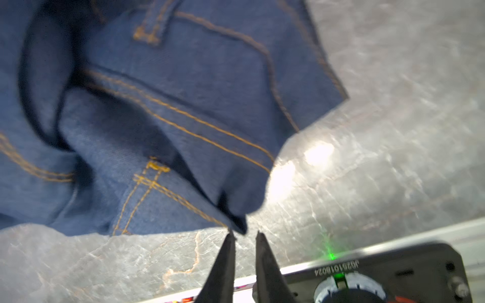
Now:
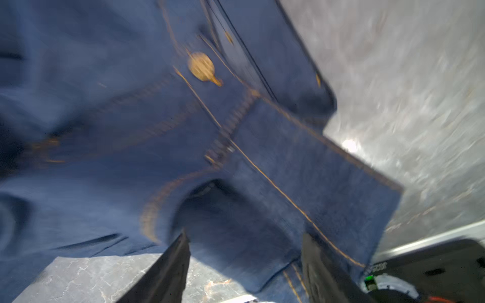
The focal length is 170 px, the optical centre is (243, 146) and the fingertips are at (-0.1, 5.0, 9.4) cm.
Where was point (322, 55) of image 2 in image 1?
[327, 19]
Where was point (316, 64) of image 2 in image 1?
[317, 26]
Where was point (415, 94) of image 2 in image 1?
[420, 84]
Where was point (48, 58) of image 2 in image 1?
out of view
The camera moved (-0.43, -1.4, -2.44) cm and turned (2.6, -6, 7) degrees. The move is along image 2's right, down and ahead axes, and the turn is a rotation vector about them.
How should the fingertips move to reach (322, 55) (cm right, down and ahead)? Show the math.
In image 1: (327, 19)
Lens distortion: small
Without the rotation = (327, 19) rotated by (-2.6, 6, -7) degrees = (331, 14)
Disparity in y = 14 − 55 = -41 px
Pixels from centre = 14 − 146 = -132 px
Depth = (focal length × move down − pixels from centre × move ahead) / disparity = (170 × (-1.4) − (-132) × (-2.44)) / (-41) = (-238 − 322.08) / (-41) = -560.08 / (-41) = 13.7 cm
Right of the camera ≈ 6.4 cm
Down from the camera ≈ -6.9 cm
Offset = (right, down, depth) − fingertips = (6.4, -6.9, 13.7) − (-0.1, 5.0, 9.4) = (6.5, -11.9, 4.3) cm
Is that point where the fingertips would close? no
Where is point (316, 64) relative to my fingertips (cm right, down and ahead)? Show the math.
In image 1: (317, 26)
Lens distortion: small
Without the rotation = (317, 26) rotated by (-2.6, 6, -7) degrees = (321, 23)
Disparity in y = 23 − 64 = -41 px
Pixels from centre = 23 − 146 = -123 px
Depth = (focal length × move down − pixels from centre × move ahead) / disparity = (170 × (-1.4) − (-123) × (-2.44)) / (-41) = (-238 − 300.12) / (-41) = -538.12 / (-41) = 13.1 cm
Right of the camera ≈ 5.6 cm
Down from the camera ≈ -6.0 cm
Offset = (right, down, depth) − fingertips = (5.6, -6.0, 13.1) − (-0.1, 5.0, 9.4) = (5.7, -11.0, 3.7) cm
Is that point where the fingertips would close? no
